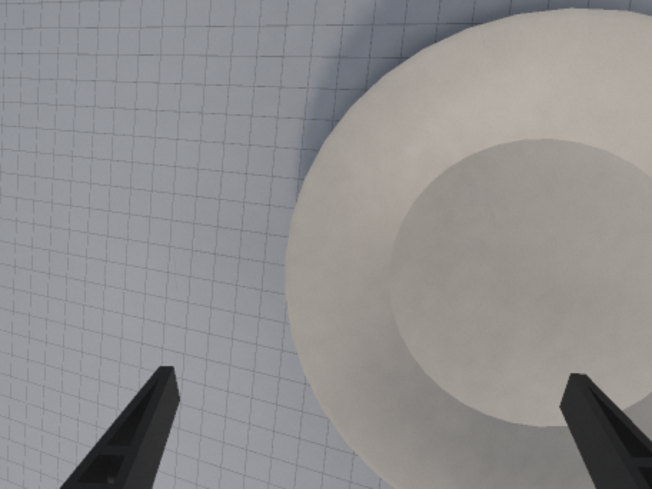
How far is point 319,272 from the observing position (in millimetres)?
233

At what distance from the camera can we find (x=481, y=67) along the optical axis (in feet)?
0.666

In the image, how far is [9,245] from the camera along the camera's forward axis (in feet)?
1.048

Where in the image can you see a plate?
[546,259]

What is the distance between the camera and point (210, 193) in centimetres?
26.7

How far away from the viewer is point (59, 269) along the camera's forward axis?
306 millimetres

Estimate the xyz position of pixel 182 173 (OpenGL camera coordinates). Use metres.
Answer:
(-0.076, 0.038, -0.272)

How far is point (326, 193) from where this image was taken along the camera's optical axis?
227 millimetres

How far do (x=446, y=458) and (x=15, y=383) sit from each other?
0.895 feet

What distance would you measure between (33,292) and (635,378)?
0.323 meters

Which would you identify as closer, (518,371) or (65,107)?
(518,371)

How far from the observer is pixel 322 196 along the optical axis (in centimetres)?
22.8

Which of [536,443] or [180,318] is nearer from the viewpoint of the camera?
[536,443]

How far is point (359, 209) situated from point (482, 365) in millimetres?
86

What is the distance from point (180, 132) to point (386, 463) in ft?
0.630

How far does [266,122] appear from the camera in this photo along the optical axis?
25.3 centimetres

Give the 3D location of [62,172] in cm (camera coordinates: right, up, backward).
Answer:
(-15.5, 4.3, -30.0)
